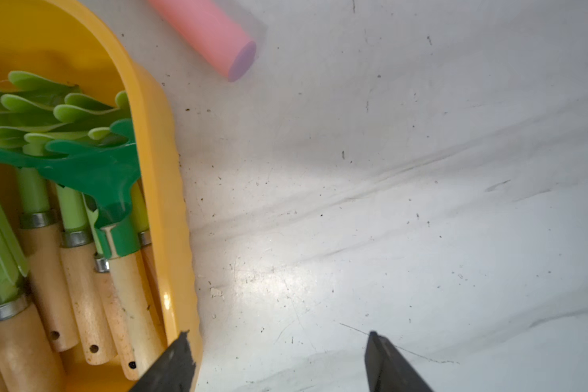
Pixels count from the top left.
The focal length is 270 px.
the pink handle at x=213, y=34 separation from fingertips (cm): 14.5
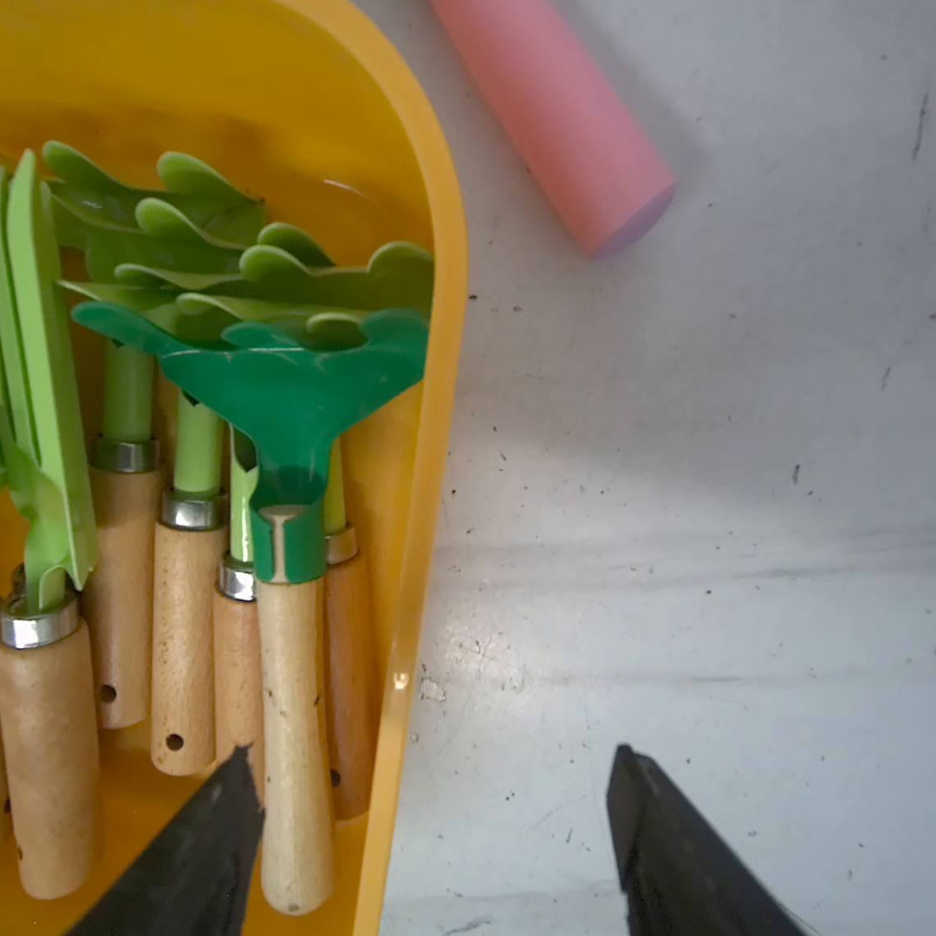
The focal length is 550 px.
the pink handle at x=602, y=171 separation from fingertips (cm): 12.8
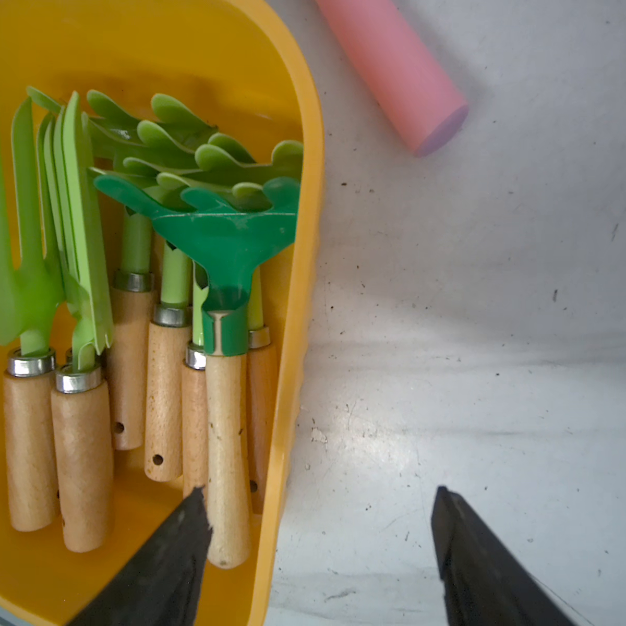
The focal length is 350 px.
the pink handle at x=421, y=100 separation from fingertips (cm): 13.5
